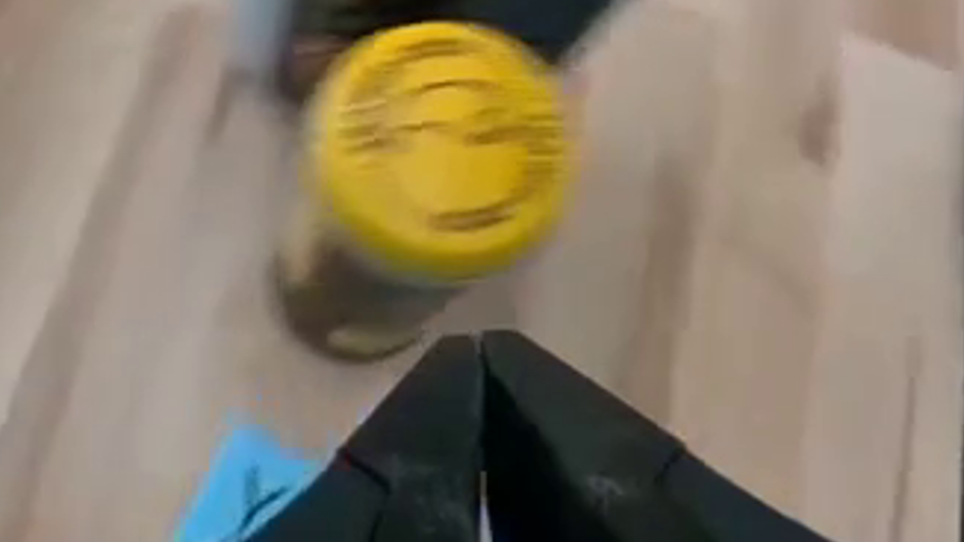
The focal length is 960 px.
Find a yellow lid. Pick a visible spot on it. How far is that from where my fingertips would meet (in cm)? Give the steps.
Where the fingertips would meet: at (468, 375), depth ~ 11.0 cm
Yellow lid: at (437, 110), depth ~ 17.5 cm
Forward = object depth - fingertip depth = 17.5 - 11.0 = 6.5 cm
Right of the fingertips ~ 0.0 cm
Down from the fingertips ~ -3.7 cm
Straight-line distance = sqrt(forward**2 + right**2 + down**2) = sqrt(6.5**2 + 0.0**2 + (-3.7)**2) = 7.5 cm
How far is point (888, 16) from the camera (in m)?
0.345
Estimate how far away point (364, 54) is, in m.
0.178
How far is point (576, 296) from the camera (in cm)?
28.8
